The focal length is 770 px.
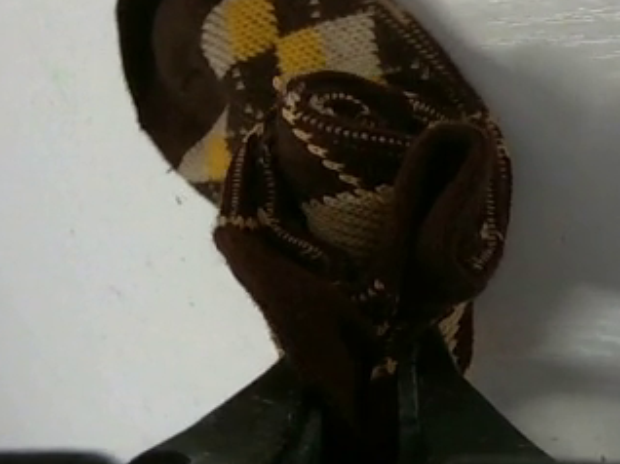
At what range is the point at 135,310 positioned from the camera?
1.022 ft

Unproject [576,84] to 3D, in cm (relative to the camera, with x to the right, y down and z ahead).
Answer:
(5.0, -2.8, 13.9)

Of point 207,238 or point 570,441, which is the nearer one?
point 570,441

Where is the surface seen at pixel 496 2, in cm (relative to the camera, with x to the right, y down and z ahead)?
(3.6, -4.4, 14.5)

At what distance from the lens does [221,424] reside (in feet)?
0.297

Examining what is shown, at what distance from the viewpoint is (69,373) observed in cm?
39.2

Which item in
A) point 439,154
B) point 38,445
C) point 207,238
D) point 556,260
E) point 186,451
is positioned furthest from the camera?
point 38,445

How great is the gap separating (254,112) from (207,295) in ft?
0.349

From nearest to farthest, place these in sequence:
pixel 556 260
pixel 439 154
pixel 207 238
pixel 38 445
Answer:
pixel 439 154 → pixel 556 260 → pixel 207 238 → pixel 38 445

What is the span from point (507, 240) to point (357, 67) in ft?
0.161

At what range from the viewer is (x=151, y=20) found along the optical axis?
0.195m

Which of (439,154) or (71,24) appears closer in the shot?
(439,154)

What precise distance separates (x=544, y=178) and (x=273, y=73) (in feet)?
0.205

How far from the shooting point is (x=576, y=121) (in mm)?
142

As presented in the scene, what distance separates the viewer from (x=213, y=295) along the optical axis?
0.264 meters

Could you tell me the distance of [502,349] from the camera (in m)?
0.176

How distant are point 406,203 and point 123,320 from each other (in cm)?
22.1

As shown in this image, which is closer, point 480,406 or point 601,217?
point 480,406

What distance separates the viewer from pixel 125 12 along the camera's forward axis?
0.197m

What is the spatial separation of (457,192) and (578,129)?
0.035m

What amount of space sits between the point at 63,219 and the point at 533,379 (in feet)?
0.729

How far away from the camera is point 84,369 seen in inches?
14.72

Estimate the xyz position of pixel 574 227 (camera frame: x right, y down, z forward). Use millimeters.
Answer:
(53, -1, 150)
